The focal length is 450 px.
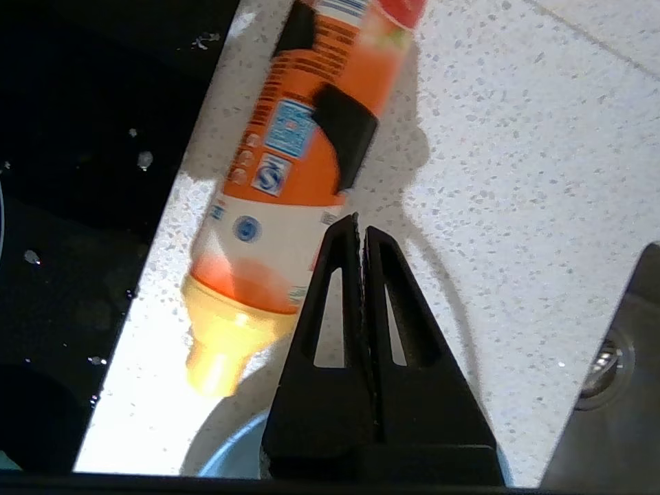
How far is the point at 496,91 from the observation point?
240 mm

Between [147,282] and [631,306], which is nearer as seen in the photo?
[147,282]

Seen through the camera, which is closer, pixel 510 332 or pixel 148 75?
pixel 148 75

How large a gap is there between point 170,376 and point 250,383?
0.04 m

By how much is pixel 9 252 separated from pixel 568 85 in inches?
11.64

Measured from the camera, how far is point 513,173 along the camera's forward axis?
251 millimetres

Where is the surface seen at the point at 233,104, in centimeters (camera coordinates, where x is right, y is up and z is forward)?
(-4.5, 6.7, 20.9)

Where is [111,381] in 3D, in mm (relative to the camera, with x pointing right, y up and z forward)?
(-110, -67, 219)

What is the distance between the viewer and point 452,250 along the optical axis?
25.0 cm

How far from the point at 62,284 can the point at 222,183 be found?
89 mm

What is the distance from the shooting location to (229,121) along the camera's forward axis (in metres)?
0.21

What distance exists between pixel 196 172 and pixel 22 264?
90 millimetres

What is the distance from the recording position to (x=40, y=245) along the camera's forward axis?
0.20 meters

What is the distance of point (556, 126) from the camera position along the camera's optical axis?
25.3 centimetres

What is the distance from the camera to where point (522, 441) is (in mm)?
284

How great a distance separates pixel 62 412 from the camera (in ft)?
0.71
